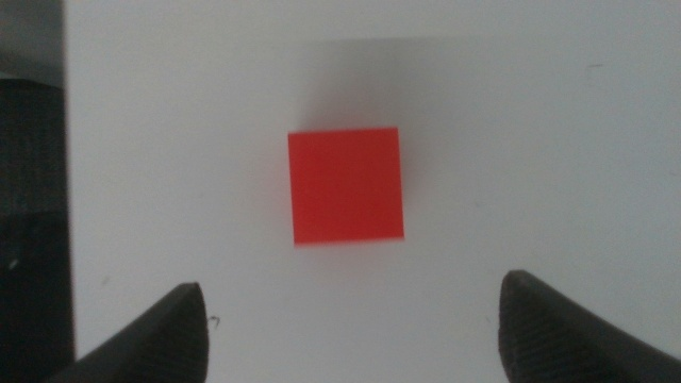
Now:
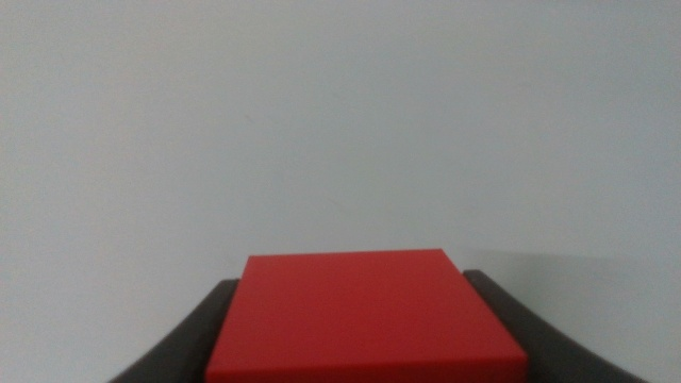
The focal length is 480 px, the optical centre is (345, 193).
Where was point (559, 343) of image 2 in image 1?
on the gripper
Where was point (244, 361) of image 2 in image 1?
on the gripper
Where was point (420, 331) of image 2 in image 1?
on the gripper
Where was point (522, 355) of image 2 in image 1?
on the gripper
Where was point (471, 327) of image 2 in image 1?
on the gripper
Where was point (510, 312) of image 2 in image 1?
on the gripper
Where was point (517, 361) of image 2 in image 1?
on the gripper
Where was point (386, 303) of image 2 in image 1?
on the gripper
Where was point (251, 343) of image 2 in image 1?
on the gripper
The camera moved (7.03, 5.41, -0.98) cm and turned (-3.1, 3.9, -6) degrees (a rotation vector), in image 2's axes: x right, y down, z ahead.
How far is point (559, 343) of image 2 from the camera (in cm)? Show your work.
In image 1: it moves with the camera, so can't triangulate
Estimated depth ≈ 8.3 cm
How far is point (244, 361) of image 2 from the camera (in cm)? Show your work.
In image 1: it moves with the camera, so can't triangulate
Estimated depth ≈ 8.9 cm
